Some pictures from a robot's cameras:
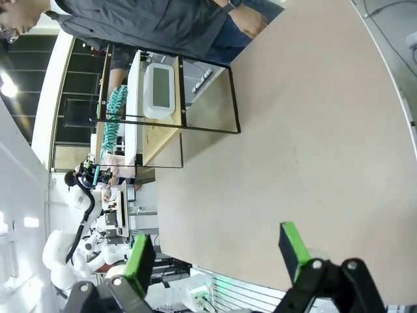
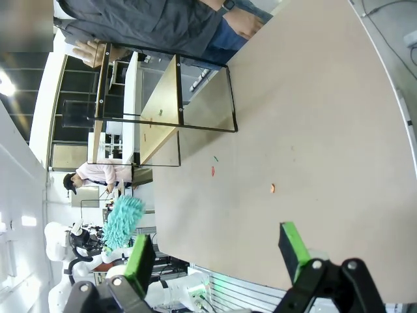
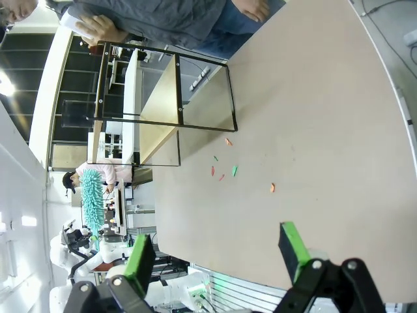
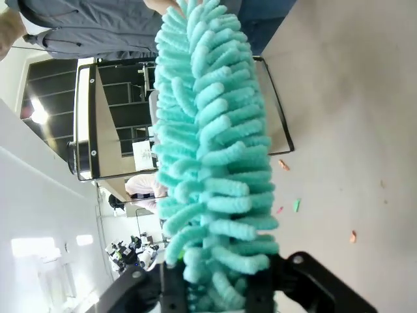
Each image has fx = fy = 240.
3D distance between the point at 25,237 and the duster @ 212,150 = 295.7cm.
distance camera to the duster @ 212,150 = 11.0cm.
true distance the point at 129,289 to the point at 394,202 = 28.6cm.
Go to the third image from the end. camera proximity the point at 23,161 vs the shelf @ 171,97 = The shelf @ 171,97.
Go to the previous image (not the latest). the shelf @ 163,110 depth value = 60.6cm.
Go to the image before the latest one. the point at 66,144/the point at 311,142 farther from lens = The point at 66,144.
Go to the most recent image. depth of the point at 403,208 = 20.3cm.
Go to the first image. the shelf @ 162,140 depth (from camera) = 64.4cm.
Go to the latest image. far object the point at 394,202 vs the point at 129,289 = The point at 394,202.
